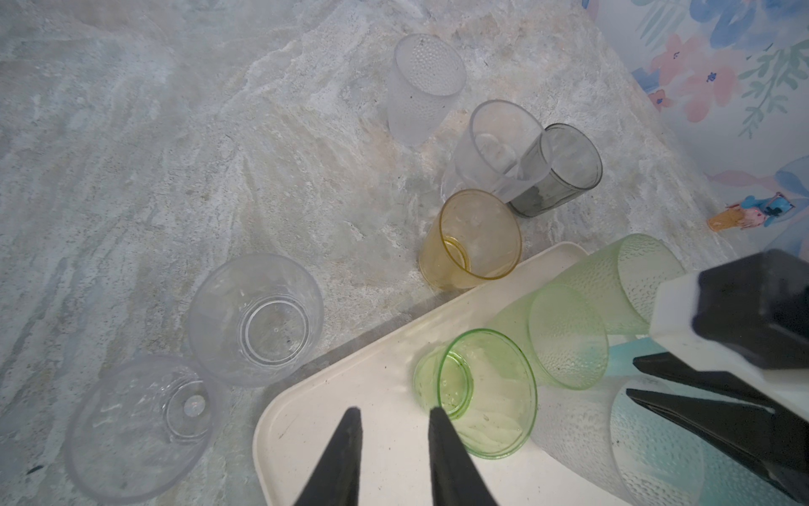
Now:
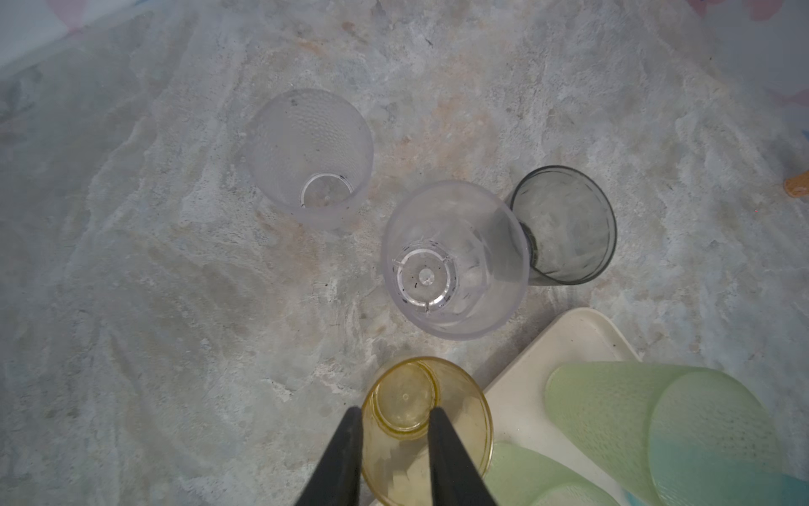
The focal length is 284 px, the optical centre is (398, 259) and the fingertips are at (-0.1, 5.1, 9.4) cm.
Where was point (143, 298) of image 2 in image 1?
[271, 142]
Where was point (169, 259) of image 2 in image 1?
[295, 126]
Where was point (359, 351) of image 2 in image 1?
[415, 226]
